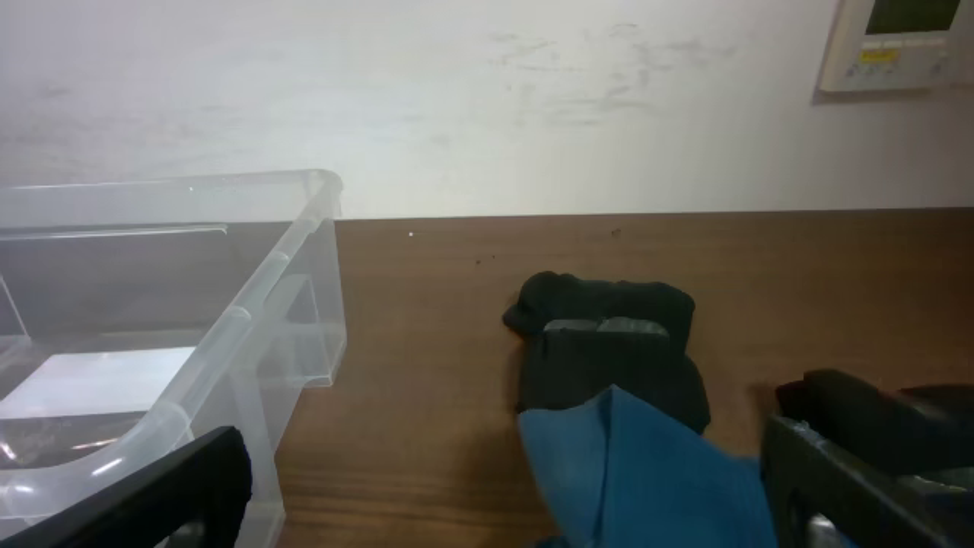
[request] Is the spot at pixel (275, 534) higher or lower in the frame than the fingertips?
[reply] Lower
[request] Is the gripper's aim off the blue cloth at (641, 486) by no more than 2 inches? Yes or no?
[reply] No
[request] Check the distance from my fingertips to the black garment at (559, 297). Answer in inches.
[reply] About 12.4 inches
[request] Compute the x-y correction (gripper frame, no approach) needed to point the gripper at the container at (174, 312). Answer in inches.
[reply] 10.9 inches left; 5.6 inches down
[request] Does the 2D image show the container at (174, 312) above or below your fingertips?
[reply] Above
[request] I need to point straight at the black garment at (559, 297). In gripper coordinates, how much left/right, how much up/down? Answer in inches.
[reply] 2.4 inches right; 4.5 inches down
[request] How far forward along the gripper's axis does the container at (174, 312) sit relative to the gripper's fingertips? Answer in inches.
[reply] About 12.1 inches
